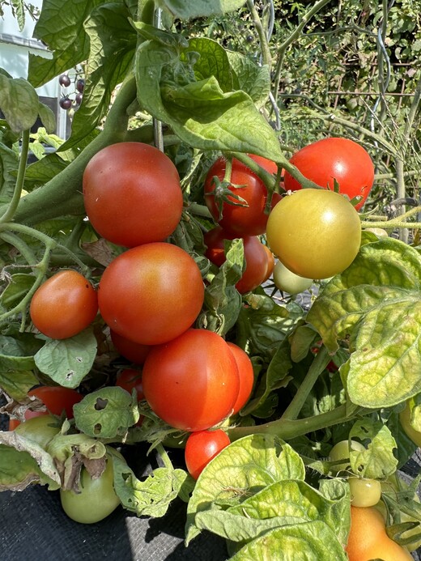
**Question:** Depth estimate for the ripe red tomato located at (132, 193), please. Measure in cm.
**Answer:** Approximately 44.4 cm.

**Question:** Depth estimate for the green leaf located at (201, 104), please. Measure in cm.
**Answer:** Approximately 41.4 cm.

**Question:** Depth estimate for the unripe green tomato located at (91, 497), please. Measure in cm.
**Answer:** Approximately 50.1 cm.

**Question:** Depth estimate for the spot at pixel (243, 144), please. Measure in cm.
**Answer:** Approximately 39.9 cm.

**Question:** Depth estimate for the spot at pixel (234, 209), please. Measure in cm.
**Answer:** Approximately 50.7 cm.

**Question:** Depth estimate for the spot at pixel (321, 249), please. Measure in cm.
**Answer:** Approximately 42.7 cm.

